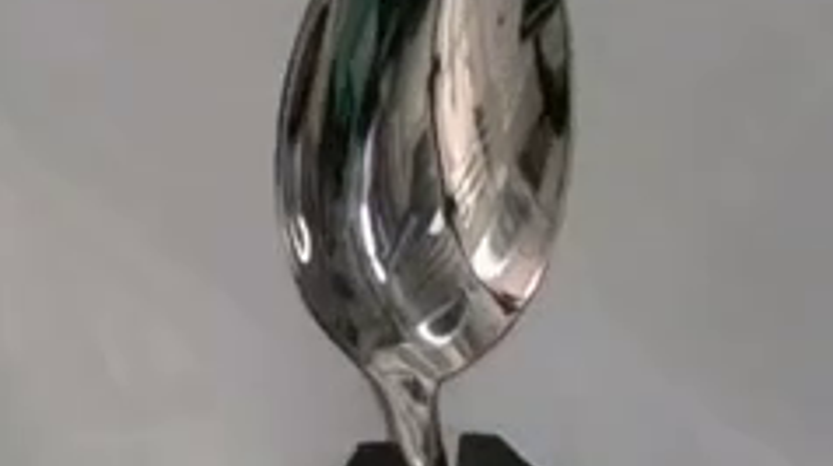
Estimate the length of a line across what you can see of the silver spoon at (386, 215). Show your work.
Actual span ≈ 2.8 cm
Endpoints: (281, 215), (558, 215)
Apparent span = 558 − 281 = 277 px
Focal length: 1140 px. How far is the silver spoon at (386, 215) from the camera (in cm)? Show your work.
Distance from the camera = focal length × actual span ÷ apparent span = 1140 × 2.8 ÷ 277 = 11.5 cm
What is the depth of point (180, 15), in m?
0.225
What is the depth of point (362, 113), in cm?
10.8
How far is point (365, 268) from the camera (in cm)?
10.8
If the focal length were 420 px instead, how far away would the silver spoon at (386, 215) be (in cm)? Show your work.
Distance from the camera = focal length × actual span ÷ apparent span = 420 × 2.8 ÷ 277 = 4.2 cm
